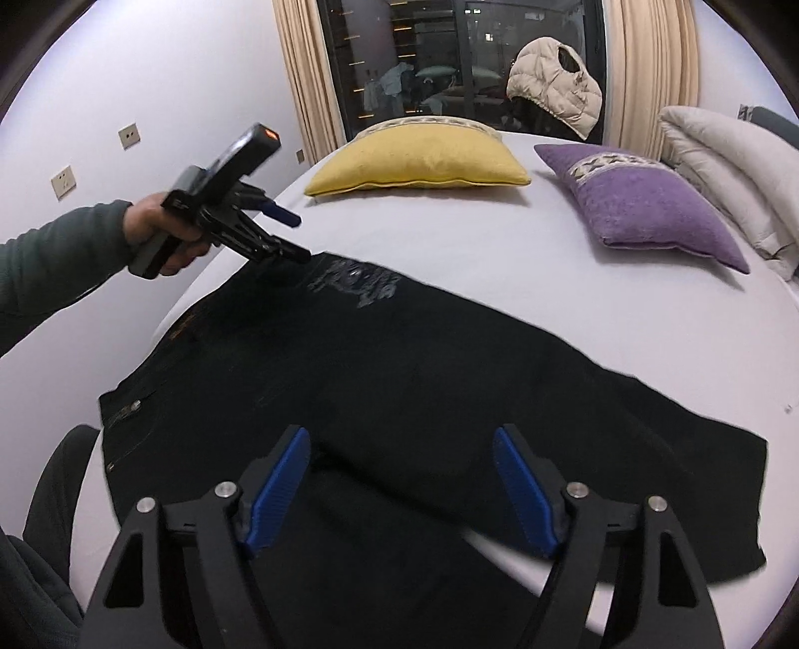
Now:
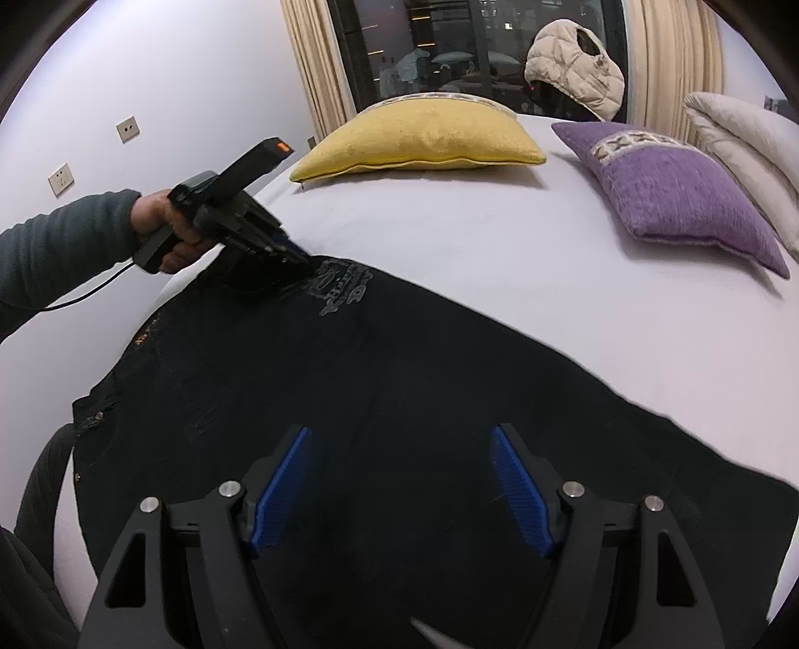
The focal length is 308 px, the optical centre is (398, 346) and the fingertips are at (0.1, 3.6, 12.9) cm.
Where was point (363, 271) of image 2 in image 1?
[390, 273]
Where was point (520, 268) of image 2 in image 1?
[512, 273]
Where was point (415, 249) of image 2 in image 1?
[427, 257]
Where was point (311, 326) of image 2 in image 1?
[338, 319]
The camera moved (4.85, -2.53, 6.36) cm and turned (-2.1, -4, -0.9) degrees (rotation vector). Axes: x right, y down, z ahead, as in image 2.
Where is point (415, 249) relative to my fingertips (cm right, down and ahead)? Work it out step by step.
Match in image 1: (427, 257)
Lens distortion: small
Corrected for the turn = (427, 257) rotated by (2.1, 4, 0.9) degrees = (451, 244)
Shift in x = 451 − 415 = 36 px
Pixels from centre = 451 − 398 = 53 px
Depth = (focal length × move right − pixels from centre × move ahead) ÷ shift = (308 × 4.85 − 53 × 6.36) ÷ 36 = (1493.8 − 337.08) ÷ 36 = 1156.72 ÷ 36 = 32.1 cm
Right of the camera ≈ 1.9 cm
Down from the camera ≈ -10.5 cm
From the fingertips = (right, down, depth) − fingertips = (1.9, -10.5, 32.1) − (0.1, 3.6, 12.9) = (1.8, -14.1, 19.2) cm
Between the fingers? no
